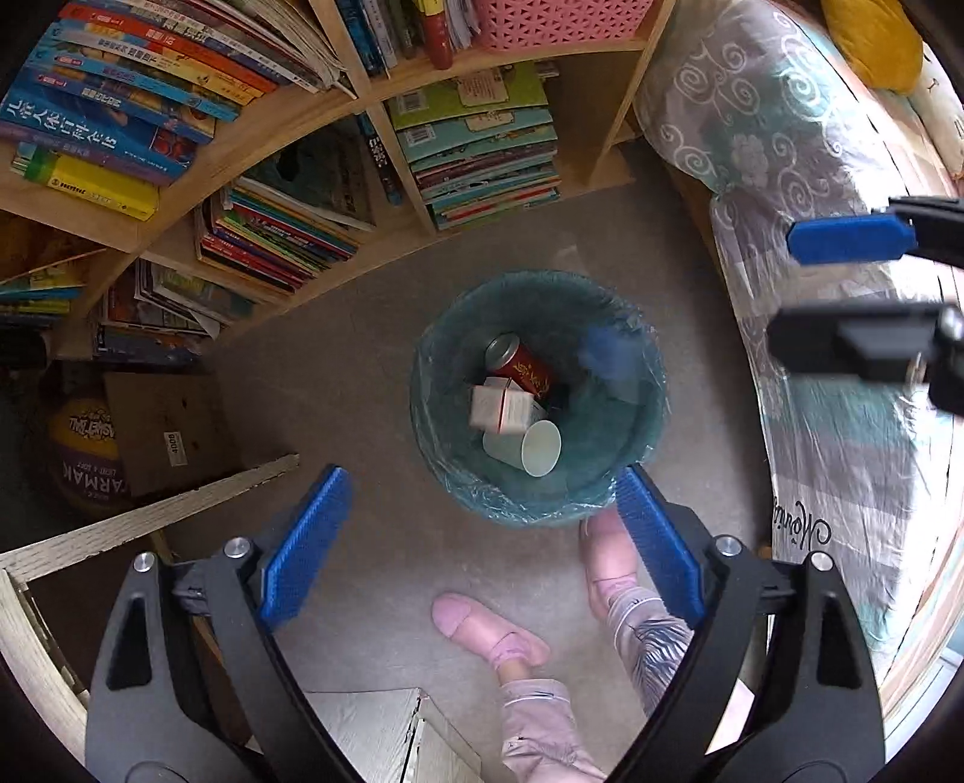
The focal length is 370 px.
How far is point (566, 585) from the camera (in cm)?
59.4
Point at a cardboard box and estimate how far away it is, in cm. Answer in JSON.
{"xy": [169, 434], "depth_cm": 43.8}
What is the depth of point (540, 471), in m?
0.452
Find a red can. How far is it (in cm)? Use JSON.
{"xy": [522, 365], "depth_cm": 51.2}
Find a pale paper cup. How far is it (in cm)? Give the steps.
Location: (531, 449)
Endpoints: (495, 458), (560, 444)
Apparent span = √((560 - 495)² + (458 - 444)²) = 66 px
Real span ≈ 8.7 cm
Distance = focal length · real span / apparent span = 370 · 8.7 / 66 = 48.8 cm
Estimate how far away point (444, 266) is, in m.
0.611
